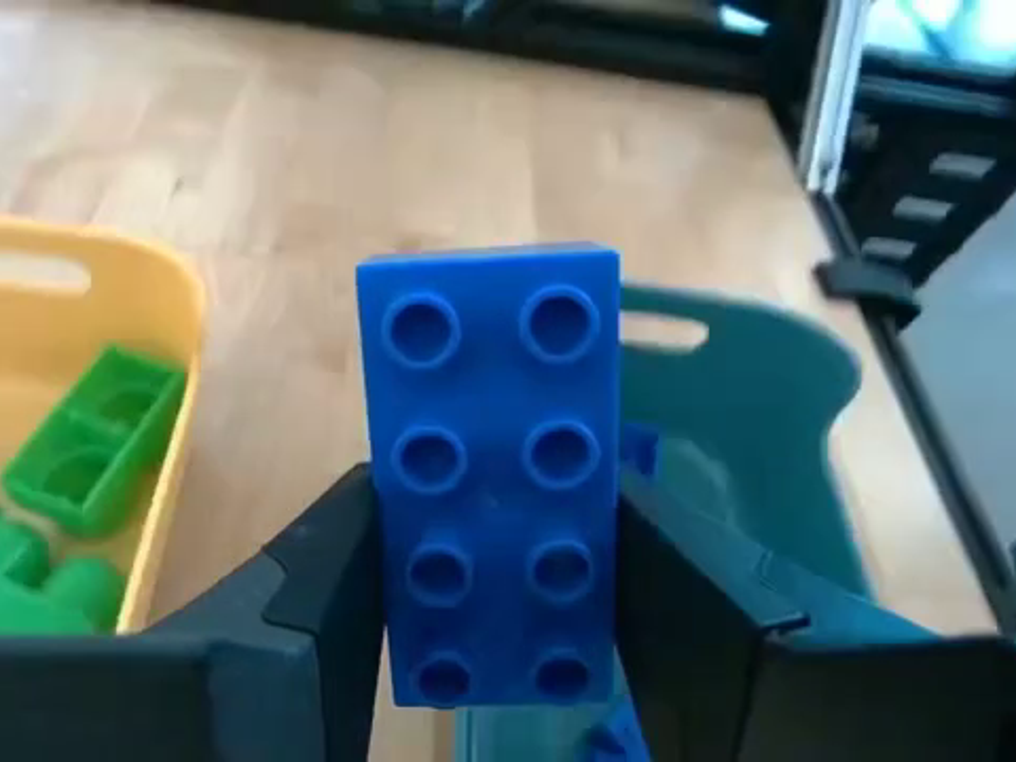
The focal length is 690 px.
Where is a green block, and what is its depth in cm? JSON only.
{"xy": [85, 458], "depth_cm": 23.1}
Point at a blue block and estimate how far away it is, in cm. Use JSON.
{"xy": [490, 324], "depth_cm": 8.5}
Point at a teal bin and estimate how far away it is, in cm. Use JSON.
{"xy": [744, 398], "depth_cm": 27.5}
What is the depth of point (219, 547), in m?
0.26
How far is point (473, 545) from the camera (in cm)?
9.2
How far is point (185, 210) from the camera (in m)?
0.36
